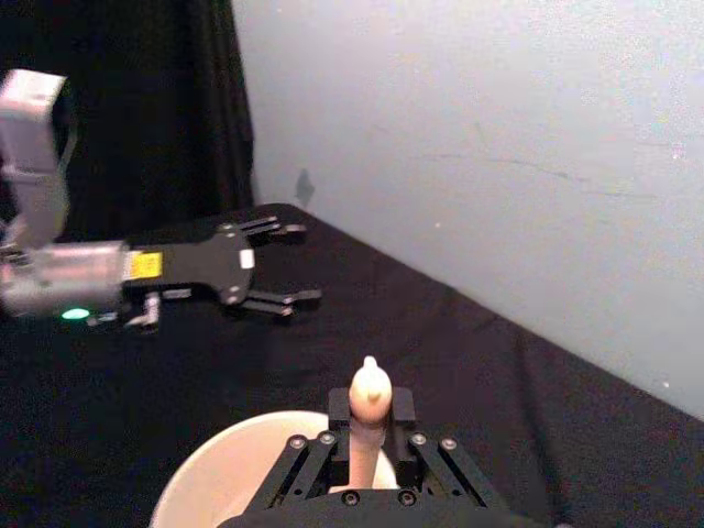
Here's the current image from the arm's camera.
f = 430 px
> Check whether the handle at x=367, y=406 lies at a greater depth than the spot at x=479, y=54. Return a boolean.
false
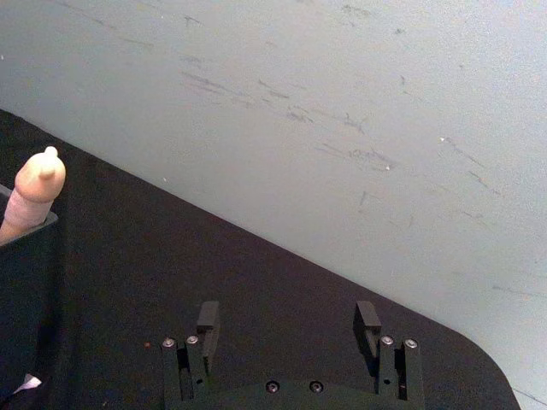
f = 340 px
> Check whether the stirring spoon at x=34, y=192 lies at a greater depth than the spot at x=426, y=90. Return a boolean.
false
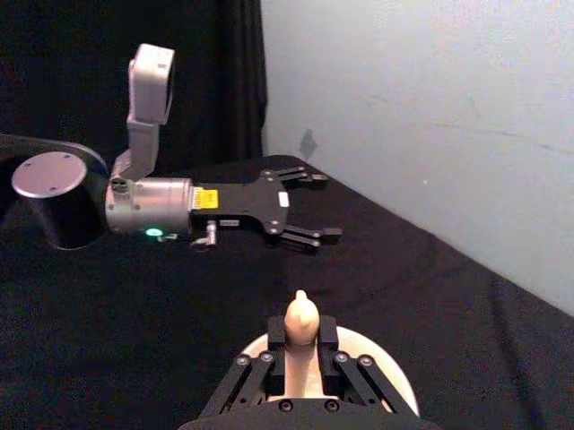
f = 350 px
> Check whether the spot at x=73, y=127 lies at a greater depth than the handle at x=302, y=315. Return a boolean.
true
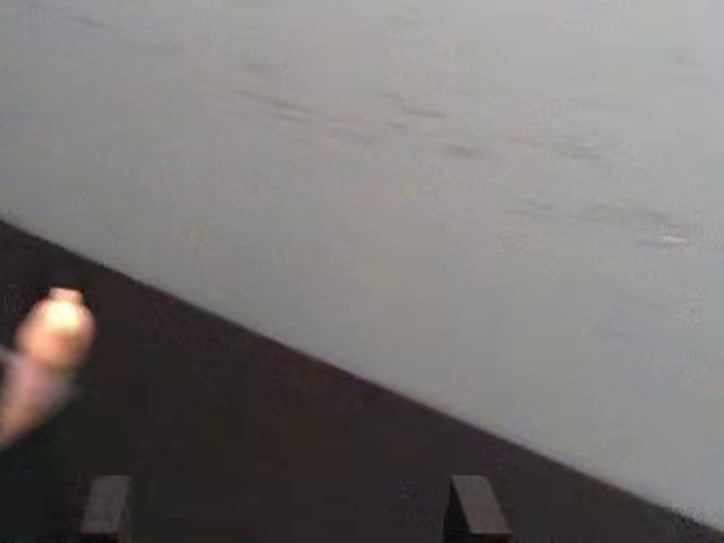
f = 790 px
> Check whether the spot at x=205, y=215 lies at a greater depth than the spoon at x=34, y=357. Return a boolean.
true
